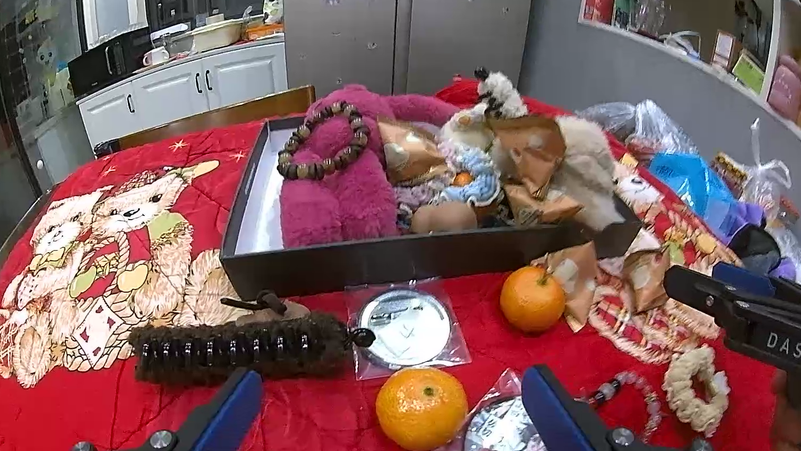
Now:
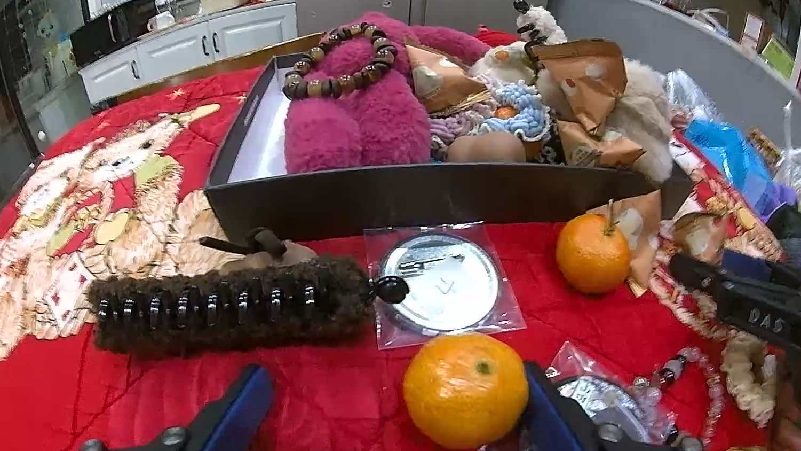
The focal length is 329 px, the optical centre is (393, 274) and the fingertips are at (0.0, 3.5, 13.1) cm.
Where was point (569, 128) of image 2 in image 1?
[515, 192]
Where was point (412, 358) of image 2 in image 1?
[381, 386]
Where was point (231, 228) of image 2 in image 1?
[242, 289]
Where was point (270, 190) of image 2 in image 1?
[270, 260]
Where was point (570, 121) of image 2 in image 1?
[518, 184]
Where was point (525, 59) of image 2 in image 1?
[485, 123]
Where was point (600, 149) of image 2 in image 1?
[541, 209]
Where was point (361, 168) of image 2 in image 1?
[340, 243]
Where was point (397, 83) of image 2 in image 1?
[369, 163]
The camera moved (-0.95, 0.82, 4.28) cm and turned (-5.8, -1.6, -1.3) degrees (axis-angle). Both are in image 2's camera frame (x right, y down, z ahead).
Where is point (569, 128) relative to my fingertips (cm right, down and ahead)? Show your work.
In image 1: (515, 192)
Lens distortion: too large to triangulate
Depth by eye ≈ 14.8 cm
Right of the camera ≈ 9.6 cm
Down from the camera ≈ -7.9 cm
From the fingertips = (right, down, depth) - fingertips = (9.6, -7.9, 14.8) - (0.0, 3.5, 13.1) = (9.6, -11.4, 1.7) cm
If I closed now, would that point be between the fingertips? no
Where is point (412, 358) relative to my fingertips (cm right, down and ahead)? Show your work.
In image 1: (381, 386)
Lens distortion: small
Corrected for the turn = (381, 386) rotated by (5.8, 1.6, 1.3) degrees = (388, 350)
Shift in x = 388 - 412 = -24 px
Pixels from centre = 388 - 393 = -5 px
Depth = (focal length · move right - pixels from centre · move ahead) / shift = (329 · (-0.95) - (-5) · 4.28) / (-24) = (-312.55 - (-21.4)) / (-24) = -291.15 / (-24) = 12.1 cm
Right of the camera = (x - centre x) · depth / focal length = (412 - 393) · 12.1 / 329 = 0.7 cm
Down from the camera = (y - centre y) · depth / focal length = (358 - 274) · 12.1 / 329 = 3.1 cm
From the fingertips = (right, down, depth) - fingertips = (0.7, 3.1, 12.1) - (0.0, 3.5, 13.1) = (0.7, -0.4, -1.0) cm
If I closed now, would that point be between the fingertips? yes
